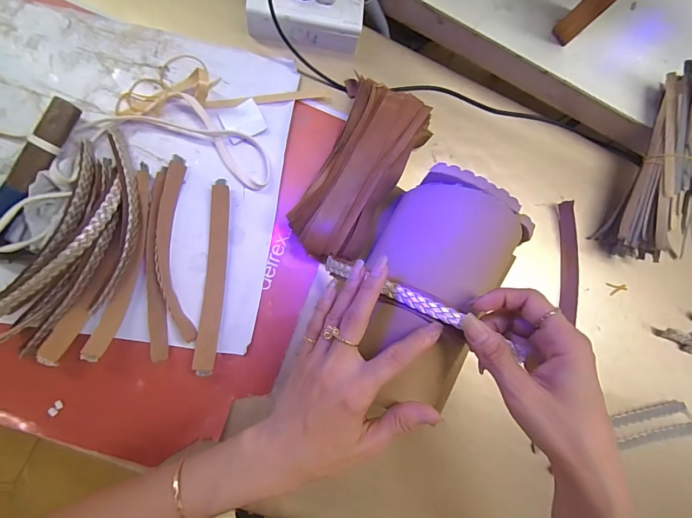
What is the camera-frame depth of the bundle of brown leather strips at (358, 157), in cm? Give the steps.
Opposite edges: (396, 92), (322, 259)
True span parallel to the image plane ≈ 19.0 cm
Apparent span = √((396 − 322)² + (259 − 92)²) = 183 px
Focal length ≈ 360 px
Depth = focal length × true span ÷ apparent span = 360 × 19.0 ÷ 183 = 37.4 cm
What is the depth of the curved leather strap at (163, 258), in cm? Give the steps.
Opposite edges: (174, 156), (185, 342)
True span parallel to the image plane ≈ 18.5 cm
Apparent span = √((185 − 174)² + (342 − 156)²) = 186 px
Depth = focal length × true span ÷ apparent span = 360 × 18.5 ÷ 186 = 35.8 cm
